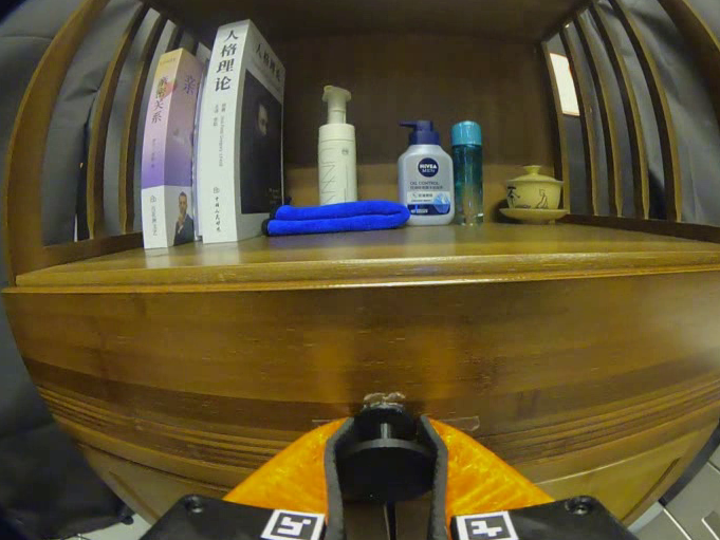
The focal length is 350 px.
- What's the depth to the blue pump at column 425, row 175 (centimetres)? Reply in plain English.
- Roughly 36.3 cm.
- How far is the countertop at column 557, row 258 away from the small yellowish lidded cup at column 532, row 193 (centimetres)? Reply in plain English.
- Around 27.7 cm, point to point.
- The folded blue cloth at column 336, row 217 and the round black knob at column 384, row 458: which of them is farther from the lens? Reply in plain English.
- That would be the folded blue cloth.
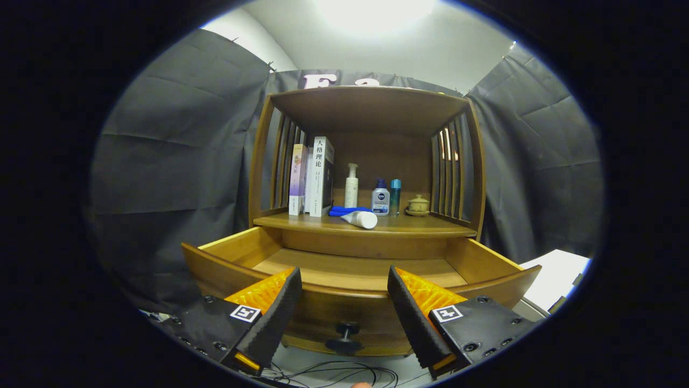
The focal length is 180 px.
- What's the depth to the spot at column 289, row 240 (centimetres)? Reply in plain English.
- Roughly 47.4 cm.
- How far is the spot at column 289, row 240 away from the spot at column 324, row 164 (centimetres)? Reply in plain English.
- Around 27.4 cm, point to point.
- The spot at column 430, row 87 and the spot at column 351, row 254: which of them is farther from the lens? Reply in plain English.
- That would be the spot at column 430, row 87.
